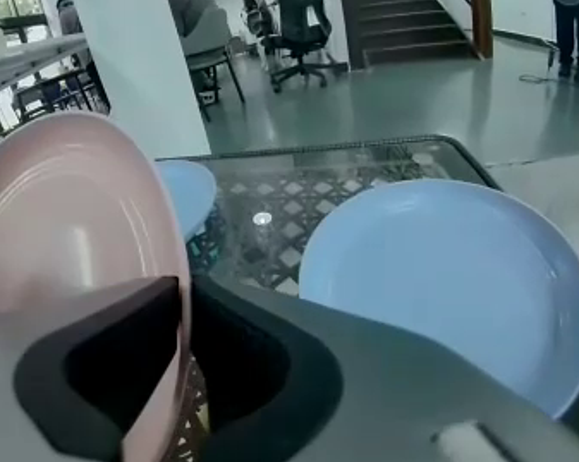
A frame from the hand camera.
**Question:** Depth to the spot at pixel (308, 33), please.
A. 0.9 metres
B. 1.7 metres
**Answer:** B

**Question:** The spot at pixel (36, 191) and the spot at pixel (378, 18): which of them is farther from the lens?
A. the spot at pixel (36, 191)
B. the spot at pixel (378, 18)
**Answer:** B

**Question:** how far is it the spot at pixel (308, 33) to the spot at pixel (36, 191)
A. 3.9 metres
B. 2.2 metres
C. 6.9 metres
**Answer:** B

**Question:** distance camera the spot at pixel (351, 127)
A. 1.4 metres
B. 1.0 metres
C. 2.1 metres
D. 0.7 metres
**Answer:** A

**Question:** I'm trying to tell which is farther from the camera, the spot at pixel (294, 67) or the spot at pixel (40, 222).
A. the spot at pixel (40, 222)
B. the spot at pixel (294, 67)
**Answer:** B

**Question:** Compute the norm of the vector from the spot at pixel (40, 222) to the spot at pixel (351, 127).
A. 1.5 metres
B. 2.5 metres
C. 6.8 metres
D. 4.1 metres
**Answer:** A

